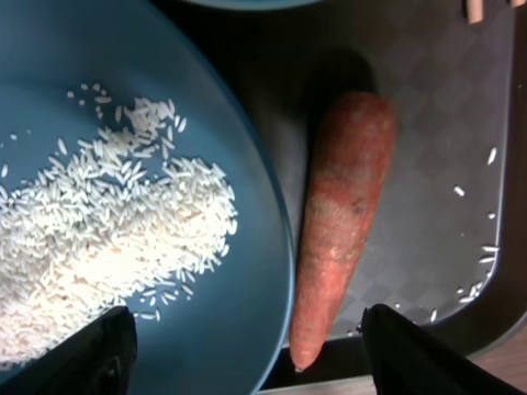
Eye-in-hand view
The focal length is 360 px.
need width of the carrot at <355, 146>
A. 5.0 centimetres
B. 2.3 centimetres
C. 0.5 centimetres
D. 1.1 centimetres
B. 2.3 centimetres
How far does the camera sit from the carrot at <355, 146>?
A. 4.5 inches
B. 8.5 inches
A. 4.5 inches
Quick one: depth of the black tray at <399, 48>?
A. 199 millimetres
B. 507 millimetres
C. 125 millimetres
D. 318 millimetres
C. 125 millimetres
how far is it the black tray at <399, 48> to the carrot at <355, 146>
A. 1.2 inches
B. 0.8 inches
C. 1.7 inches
C. 1.7 inches
